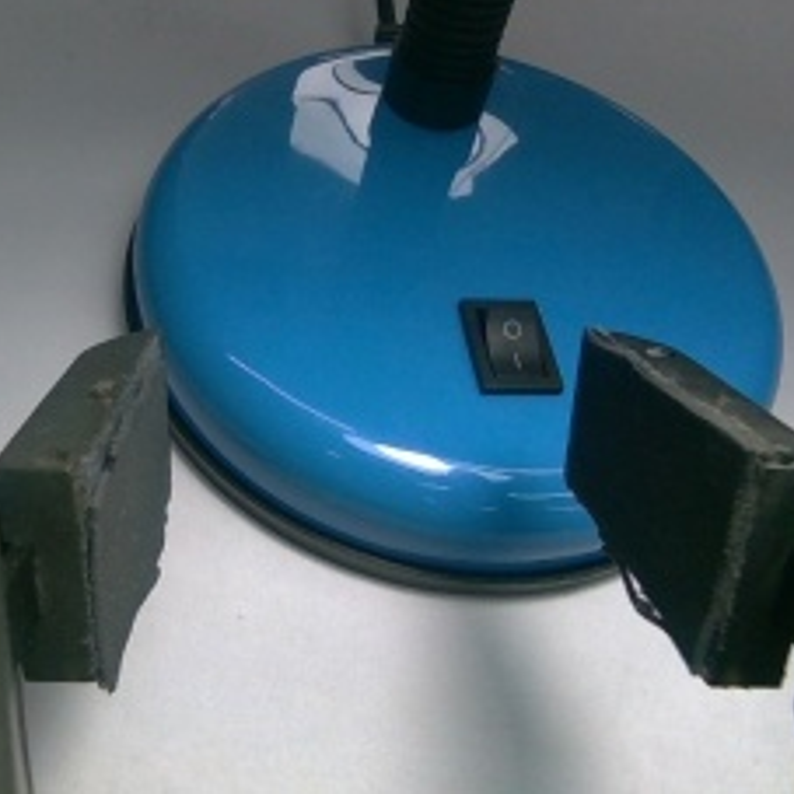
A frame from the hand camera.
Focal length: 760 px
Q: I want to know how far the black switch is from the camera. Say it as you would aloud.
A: Fourteen centimetres
